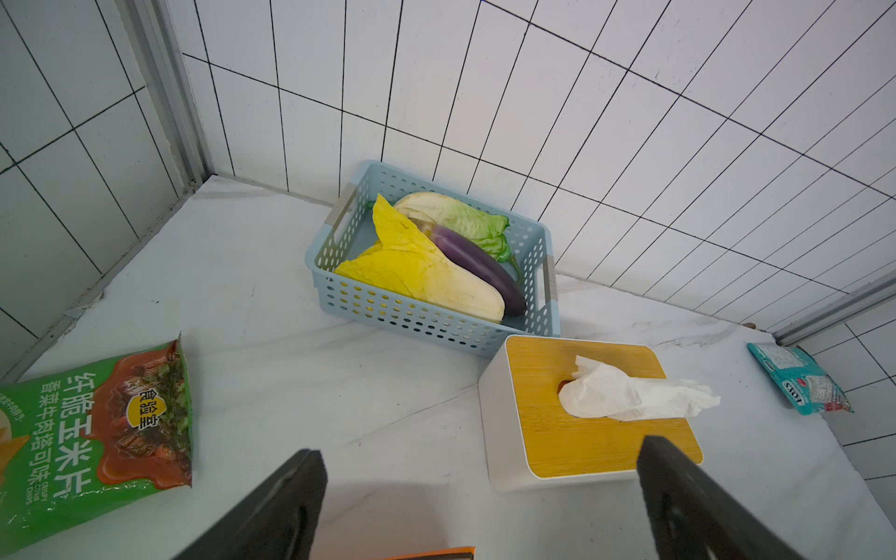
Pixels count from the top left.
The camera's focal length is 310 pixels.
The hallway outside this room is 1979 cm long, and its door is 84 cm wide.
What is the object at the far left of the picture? A green snack bag
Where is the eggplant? In the blue basket
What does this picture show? A white marbled surface against tiled walls holds a blue basket of vegetables, a tissue box and snack packets, with two dark gripper fingers at the bottom edge.
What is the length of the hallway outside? The hallway outside is 1979 cm long.
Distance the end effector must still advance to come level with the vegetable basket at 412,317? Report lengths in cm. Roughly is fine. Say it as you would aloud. Twenty-five centimetres
